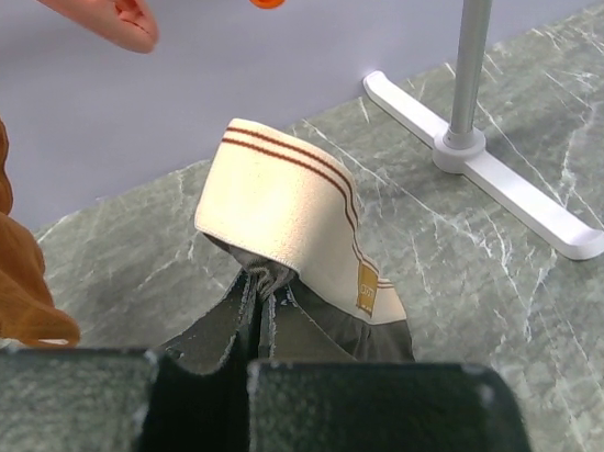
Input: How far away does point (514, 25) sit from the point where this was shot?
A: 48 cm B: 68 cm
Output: B
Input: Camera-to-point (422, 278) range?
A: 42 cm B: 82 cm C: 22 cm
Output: A
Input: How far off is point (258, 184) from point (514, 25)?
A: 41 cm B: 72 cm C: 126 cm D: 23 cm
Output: B
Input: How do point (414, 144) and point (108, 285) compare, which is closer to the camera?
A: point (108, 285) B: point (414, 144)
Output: A
